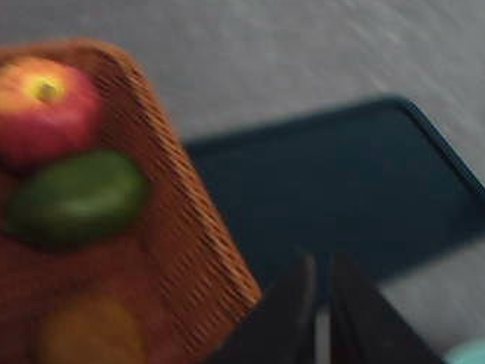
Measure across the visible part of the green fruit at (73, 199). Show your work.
True size ≈ 5.1 cm
Endpoints: (61, 161), (88, 241)
Size in the image = √((88 − 61)² + (241 − 161)²) = 84 px
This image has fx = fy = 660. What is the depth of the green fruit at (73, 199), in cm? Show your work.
Distance from the camera = focal length × true size / size in the image = 660 × 5.1 / 84 = 40.1 cm
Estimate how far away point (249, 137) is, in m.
0.545
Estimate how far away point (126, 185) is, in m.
0.408
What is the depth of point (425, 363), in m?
0.083
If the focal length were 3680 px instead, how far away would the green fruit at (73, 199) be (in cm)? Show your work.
Distance from the camera = focal length × true size / size in the image = 3680 × 5.1 / 84 = 223.4 cm
